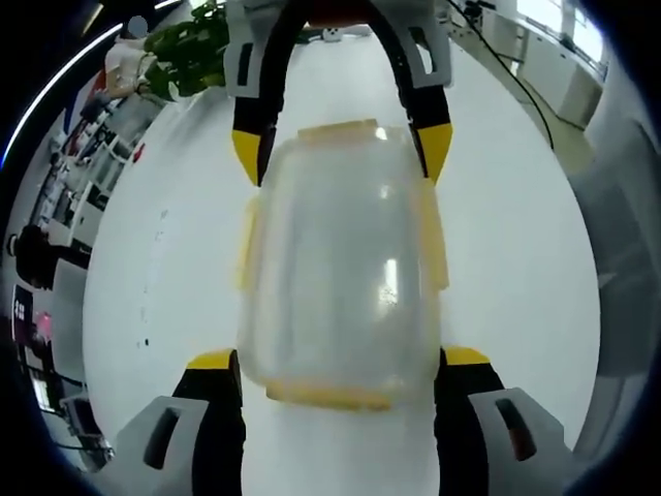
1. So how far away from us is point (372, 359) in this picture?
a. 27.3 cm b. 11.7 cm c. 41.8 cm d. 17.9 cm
b
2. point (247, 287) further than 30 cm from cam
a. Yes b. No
b
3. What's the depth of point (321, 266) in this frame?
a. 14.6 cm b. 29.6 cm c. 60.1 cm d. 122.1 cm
a
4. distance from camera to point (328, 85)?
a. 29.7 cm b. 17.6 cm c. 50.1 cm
a
